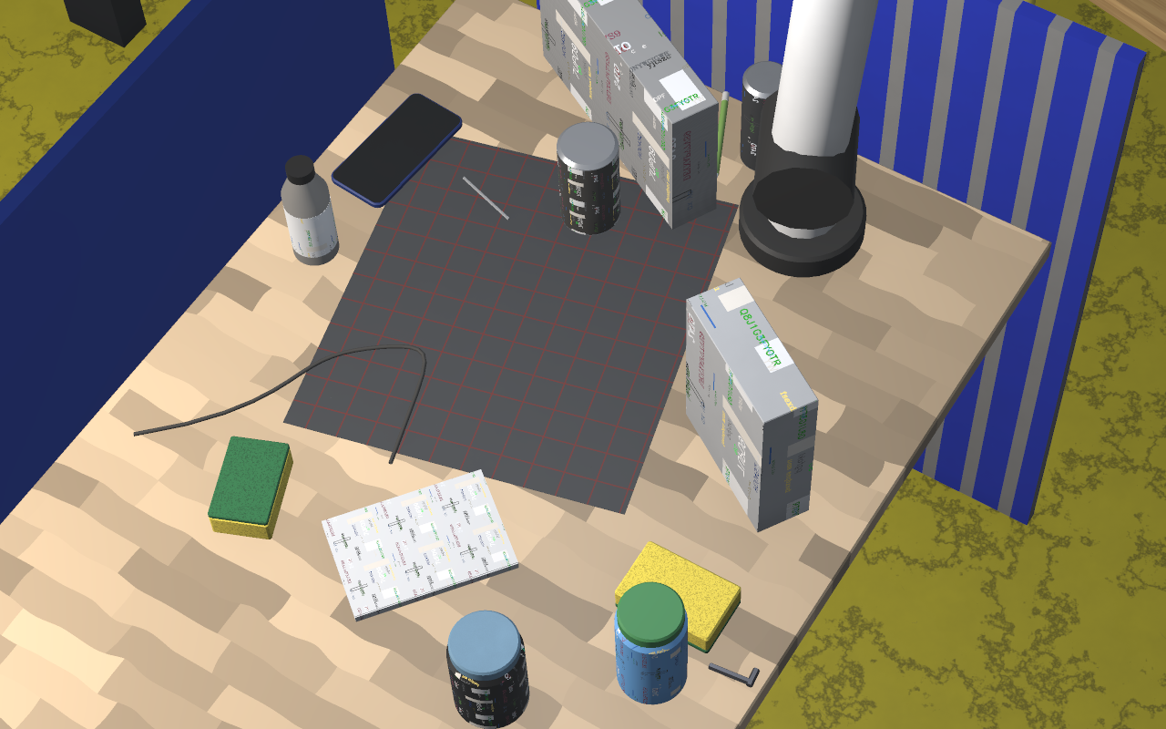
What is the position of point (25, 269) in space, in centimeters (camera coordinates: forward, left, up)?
(256.1, 59.6, 10.2)

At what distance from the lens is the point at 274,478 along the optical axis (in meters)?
2.422

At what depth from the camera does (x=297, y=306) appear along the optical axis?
8.477ft

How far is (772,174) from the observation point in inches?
96.75

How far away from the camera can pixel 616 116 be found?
103.42 inches

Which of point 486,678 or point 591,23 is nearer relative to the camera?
point 486,678

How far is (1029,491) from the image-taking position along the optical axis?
3264 millimetres

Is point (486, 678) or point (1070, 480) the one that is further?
point (1070, 480)

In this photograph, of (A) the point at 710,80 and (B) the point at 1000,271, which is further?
(A) the point at 710,80

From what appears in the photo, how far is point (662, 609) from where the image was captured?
221.7cm

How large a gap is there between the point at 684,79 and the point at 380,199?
378mm

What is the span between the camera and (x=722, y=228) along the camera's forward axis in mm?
2624

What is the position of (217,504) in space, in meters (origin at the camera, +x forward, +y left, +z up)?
(2.408, 0.367, -0.140)

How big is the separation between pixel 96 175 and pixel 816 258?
2.571 feet

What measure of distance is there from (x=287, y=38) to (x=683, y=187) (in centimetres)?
56.1

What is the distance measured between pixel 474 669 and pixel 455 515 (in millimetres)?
252

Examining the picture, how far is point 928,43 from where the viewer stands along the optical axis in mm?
2690
